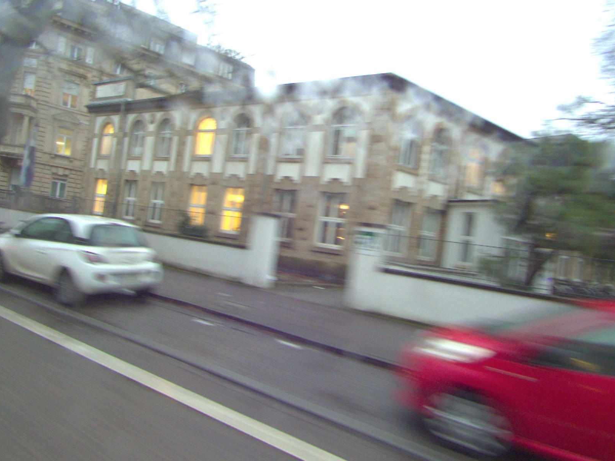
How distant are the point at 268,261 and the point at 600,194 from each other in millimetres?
9603

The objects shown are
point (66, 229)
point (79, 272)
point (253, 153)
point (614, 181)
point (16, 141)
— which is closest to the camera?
point (79, 272)

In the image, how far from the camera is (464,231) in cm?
1697

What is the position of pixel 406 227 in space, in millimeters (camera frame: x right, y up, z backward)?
(4248, 116, -16429)

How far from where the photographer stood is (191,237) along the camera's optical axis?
11.2 m

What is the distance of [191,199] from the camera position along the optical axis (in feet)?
66.5

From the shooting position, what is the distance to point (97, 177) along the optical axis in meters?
24.1

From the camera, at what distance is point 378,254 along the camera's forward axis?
8475 mm

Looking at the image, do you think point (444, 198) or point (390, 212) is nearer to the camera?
point (390, 212)

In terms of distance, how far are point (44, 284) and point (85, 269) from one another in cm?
119

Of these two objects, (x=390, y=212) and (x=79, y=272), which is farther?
(x=390, y=212)

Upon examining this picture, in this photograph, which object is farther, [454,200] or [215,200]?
[215,200]

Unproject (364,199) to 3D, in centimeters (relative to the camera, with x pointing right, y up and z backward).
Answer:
(228, 118, -1519)

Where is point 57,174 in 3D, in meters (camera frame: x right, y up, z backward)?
(-21.14, 4.54, -31.61)

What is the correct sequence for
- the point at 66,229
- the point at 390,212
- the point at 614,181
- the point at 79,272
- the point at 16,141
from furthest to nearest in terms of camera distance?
the point at 16,141
the point at 390,212
the point at 614,181
the point at 66,229
the point at 79,272

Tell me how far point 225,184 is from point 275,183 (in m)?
3.01

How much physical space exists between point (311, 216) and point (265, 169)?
3335 millimetres

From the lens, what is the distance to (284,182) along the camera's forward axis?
17128 mm

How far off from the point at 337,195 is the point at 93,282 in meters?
11.3

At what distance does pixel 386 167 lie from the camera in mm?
15175

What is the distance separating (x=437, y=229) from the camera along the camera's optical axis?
17.5 metres

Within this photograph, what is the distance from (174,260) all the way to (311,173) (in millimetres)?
7334

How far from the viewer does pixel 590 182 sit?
947 centimetres
